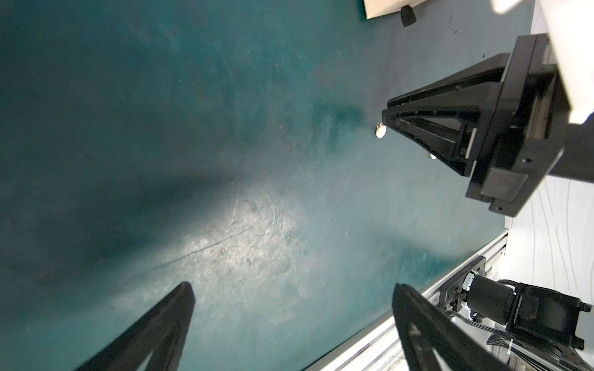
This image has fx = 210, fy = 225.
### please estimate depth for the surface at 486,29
Estimated at 32.8 centimetres.

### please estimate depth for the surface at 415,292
Estimated at 8.6 centimetres.

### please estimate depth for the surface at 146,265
Estimated at 11.5 centimetres.

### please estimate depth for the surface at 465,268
Estimated at 40.3 centimetres.

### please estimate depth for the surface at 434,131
Estimated at 16.2 centimetres.

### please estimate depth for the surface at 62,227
Estimated at 9.5 centimetres.

